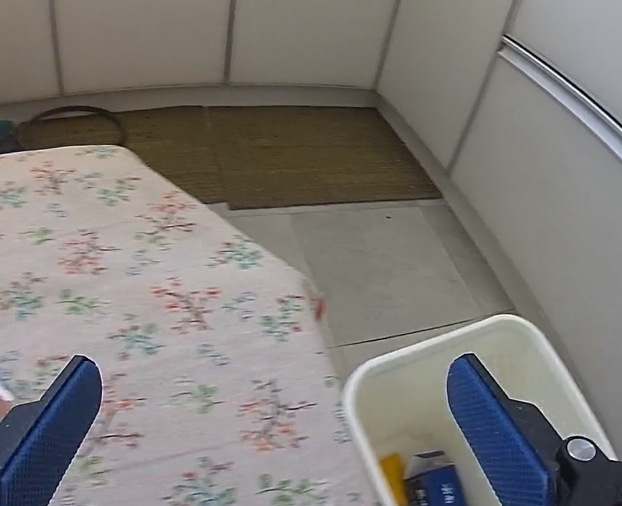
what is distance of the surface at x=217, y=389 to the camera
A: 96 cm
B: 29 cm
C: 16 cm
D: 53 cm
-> B
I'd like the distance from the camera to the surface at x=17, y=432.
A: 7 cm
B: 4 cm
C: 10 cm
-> A
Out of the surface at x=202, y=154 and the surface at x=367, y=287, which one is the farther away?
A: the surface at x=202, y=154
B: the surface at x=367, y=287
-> A
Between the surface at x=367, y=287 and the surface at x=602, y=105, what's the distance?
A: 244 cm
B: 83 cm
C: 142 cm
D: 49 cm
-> D
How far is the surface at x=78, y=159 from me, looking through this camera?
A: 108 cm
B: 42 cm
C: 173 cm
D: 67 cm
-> B
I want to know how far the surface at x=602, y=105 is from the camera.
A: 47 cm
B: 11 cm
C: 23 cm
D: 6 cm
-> A
